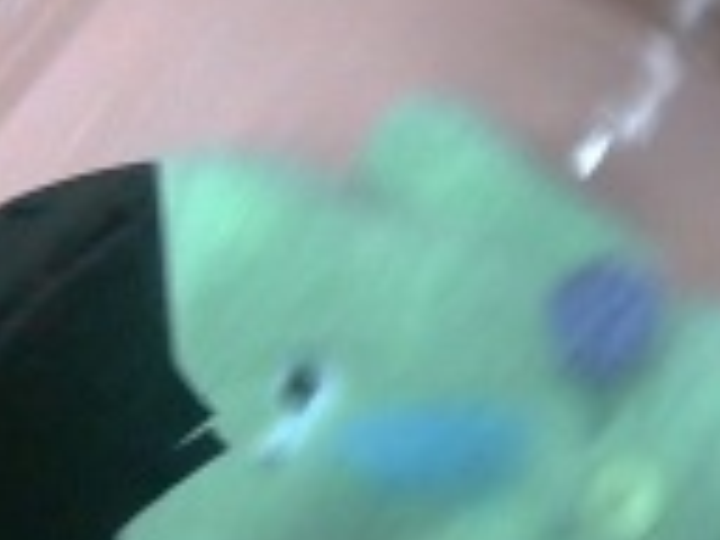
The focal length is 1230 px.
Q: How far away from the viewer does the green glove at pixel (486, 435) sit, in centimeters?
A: Close to 16.2 cm.
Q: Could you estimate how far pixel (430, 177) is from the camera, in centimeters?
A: Approximately 17.8 cm.
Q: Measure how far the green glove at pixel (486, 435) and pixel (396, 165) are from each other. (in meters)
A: They're about 0.043 m apart.
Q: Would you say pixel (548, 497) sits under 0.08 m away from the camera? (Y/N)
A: N.
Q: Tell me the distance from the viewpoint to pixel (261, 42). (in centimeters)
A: About 24.6 cm.
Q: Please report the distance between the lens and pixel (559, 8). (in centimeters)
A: It's about 22.1 cm away.
